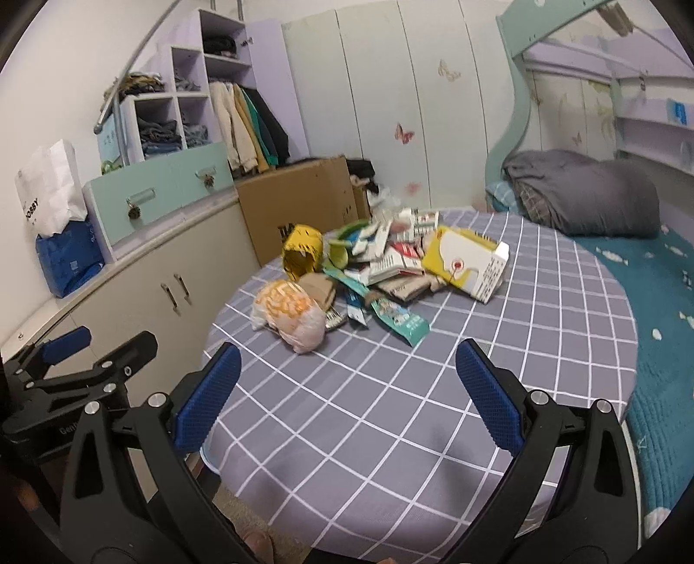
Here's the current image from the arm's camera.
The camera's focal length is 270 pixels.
How far does pixel (x=143, y=248) lie from the point of view of this shot? Tell me briefly.

That's 67 centimetres.

I'd like the distance from the camera to pixel (x=509, y=133). Tell me briefly.

The camera is 125 centimetres from pixel (x=509, y=133).

Compute the norm of the vector from pixel (x=541, y=83) to pixel (x=333, y=123). Tell me briefly.

Close to 139 centimetres.

How much distance separates the camera from pixel (x=396, y=171)? Tell me briefly.

The camera is 157 centimetres from pixel (x=396, y=171).

Need depth of pixel (x=202, y=86) from the camera. Tell me briefly.

That's 98 centimetres.

How far from the camera would you say pixel (x=306, y=99) is? Tell me briefly.

Close to 145 centimetres.

Estimate the distance from the camera to pixel (x=541, y=83). Tell me briefly.

Somewhere near 102 centimetres.

Less than 220 centimetres between the lens and pixel (x=333, y=123)? (Y/N)

Y.

